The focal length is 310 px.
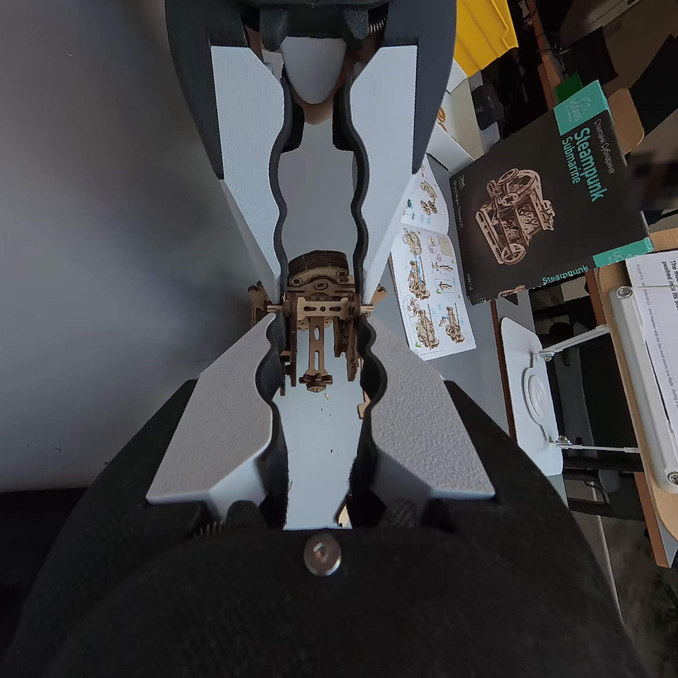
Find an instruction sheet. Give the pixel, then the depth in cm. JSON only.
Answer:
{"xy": [429, 289], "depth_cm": 35.4}

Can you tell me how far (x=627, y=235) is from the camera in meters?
0.302

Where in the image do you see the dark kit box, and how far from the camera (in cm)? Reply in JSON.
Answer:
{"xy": [537, 209], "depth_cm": 36.4}

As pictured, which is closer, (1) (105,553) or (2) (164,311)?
(1) (105,553)

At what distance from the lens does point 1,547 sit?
0.321 feet

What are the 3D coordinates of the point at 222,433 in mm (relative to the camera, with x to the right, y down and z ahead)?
(-29, 23, 75)

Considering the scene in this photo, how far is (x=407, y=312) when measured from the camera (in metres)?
0.317

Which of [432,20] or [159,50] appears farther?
[159,50]

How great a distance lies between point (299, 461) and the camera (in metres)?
0.200

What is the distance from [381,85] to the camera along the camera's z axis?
0.371ft

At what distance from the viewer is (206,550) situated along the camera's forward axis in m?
0.050

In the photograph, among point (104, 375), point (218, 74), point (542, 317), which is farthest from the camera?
point (542, 317)

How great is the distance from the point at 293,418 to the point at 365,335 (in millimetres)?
108

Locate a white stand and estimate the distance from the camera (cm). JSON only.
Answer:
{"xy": [533, 389], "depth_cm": 46.9}

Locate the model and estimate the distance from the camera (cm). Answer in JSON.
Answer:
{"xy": [319, 309], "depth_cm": 15.0}

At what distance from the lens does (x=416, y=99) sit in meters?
0.116

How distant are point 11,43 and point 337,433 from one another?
0.901 feet

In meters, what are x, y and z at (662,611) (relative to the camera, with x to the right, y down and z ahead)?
(3.790, 3.217, 3.796)

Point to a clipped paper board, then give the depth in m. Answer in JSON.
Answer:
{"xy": [661, 369], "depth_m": 0.335}

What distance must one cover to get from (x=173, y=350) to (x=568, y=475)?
1.531 meters

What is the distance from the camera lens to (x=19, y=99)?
0.140m

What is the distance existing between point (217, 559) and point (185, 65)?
145 mm
